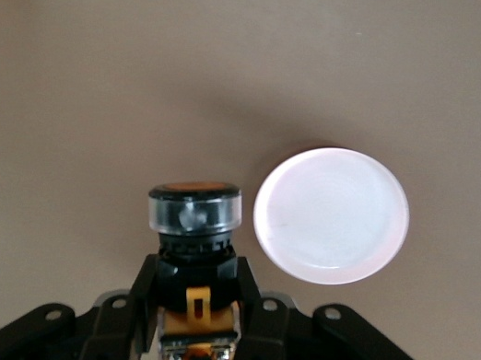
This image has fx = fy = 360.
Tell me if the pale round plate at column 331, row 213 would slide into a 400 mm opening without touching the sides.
Yes.

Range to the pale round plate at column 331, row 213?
Around 458 mm.

